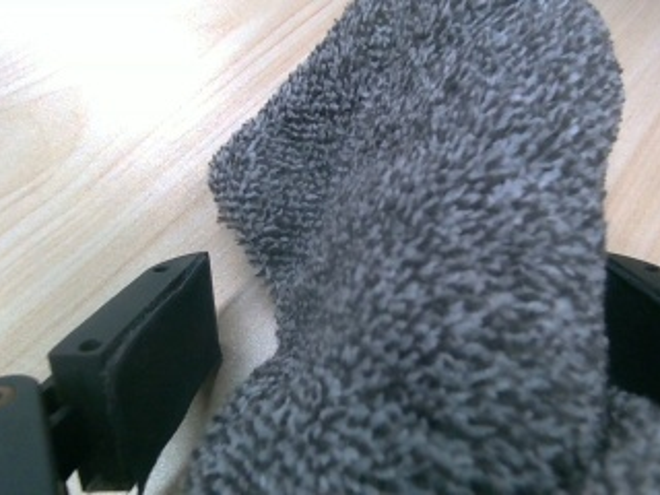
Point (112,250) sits 4.7 in from the camera.
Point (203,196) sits 4.9 in from the camera.
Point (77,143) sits 5.4 in from the camera.
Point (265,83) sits 5.8 in from the camera.
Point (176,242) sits 4.7 in from the camera.
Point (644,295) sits 2.9 in from the camera.
